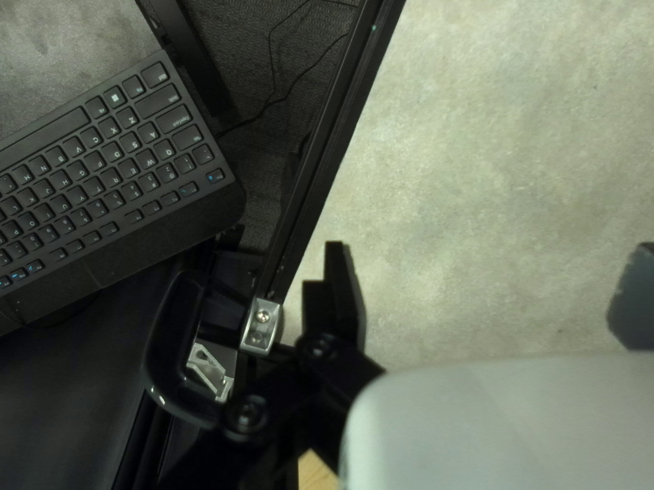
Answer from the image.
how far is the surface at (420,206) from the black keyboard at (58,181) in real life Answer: Around 331 mm.
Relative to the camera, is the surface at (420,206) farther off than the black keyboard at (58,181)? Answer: No.
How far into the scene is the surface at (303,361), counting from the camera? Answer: Around 104 mm.
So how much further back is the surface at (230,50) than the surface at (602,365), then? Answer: Around 990 mm.
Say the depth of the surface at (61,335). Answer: Around 805 mm.
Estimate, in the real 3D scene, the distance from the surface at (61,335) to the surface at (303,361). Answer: Around 845 mm.
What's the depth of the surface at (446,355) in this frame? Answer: Around 349 mm.
